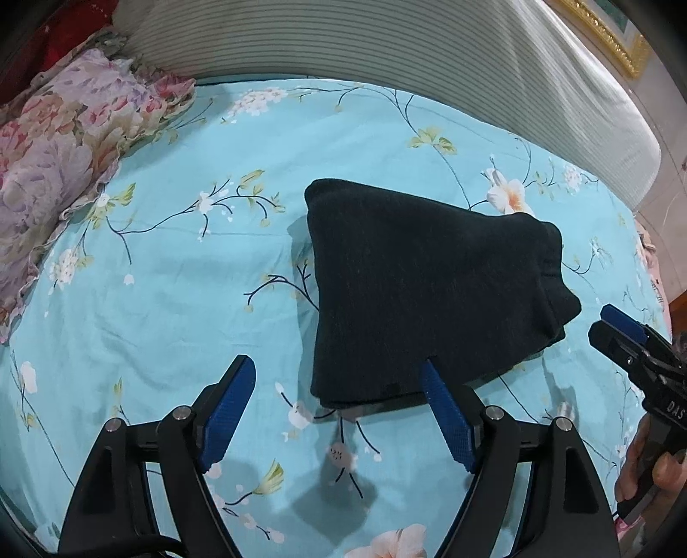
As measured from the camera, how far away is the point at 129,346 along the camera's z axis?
0.530 feet

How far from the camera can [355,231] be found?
0.543 feet

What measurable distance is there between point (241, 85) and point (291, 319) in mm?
341

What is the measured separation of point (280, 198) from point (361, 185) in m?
0.091

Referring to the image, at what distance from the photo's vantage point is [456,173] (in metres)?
0.287

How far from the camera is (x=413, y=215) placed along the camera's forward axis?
6.92 inches

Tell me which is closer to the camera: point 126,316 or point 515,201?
point 126,316

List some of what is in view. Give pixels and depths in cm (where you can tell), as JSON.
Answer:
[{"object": "floral pillow", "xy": [56, 171]}, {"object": "black pants", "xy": [429, 292], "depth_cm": 16.6}, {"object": "light blue floral bedsheet", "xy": [193, 300], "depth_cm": 18.8}, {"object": "striped grey headboard cushion", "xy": [343, 38]}]

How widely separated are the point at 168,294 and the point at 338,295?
143mm

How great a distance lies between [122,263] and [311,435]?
0.222 m

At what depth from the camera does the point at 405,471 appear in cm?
15.6

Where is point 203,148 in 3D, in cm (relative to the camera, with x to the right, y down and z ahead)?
(-15.7, -16.3, 24.6)

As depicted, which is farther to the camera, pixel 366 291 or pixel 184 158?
pixel 184 158

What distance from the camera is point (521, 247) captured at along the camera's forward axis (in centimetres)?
18.1

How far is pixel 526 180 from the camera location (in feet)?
1.032

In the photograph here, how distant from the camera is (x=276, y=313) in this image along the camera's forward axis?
0.196 m

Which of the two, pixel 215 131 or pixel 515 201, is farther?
pixel 515 201

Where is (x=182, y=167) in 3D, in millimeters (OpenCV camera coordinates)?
(-176, -137, 236)
